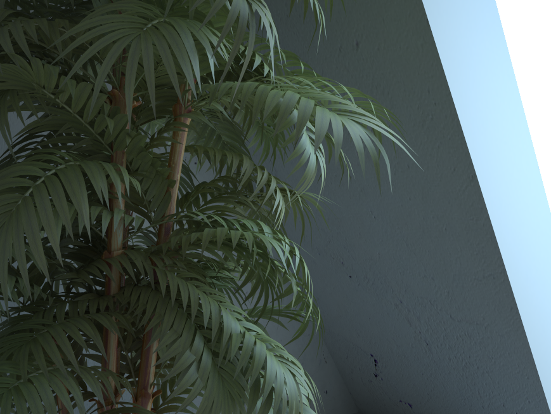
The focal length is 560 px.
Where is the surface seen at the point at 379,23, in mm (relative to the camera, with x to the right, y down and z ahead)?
(280, -494, 1515)

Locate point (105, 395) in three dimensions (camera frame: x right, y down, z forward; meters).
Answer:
(-0.28, 0.31, 0.93)

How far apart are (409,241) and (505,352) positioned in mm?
502

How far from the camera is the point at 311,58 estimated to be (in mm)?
1762

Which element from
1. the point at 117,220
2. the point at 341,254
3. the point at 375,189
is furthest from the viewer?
the point at 341,254

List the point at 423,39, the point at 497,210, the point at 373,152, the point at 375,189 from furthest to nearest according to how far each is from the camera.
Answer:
1. the point at 375,189
2. the point at 497,210
3. the point at 423,39
4. the point at 373,152

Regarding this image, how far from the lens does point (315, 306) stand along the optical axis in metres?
1.09

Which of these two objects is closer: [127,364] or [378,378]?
[127,364]

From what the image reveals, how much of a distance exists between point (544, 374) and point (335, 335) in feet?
3.29

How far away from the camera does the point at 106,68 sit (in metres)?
0.57

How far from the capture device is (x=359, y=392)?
283 centimetres

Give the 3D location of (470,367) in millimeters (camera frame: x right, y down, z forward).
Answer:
(733, 603, 2094)

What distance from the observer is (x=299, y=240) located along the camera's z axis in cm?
241

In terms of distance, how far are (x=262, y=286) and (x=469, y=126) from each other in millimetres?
832

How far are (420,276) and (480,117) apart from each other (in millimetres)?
652

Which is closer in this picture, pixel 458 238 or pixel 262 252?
pixel 262 252

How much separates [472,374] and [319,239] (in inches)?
30.6

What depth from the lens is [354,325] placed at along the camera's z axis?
8.19ft

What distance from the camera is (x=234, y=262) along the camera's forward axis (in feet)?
3.08

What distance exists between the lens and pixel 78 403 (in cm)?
72

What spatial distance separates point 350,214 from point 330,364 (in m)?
1.07

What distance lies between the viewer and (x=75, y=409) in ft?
6.59

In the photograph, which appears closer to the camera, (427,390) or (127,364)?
(127,364)
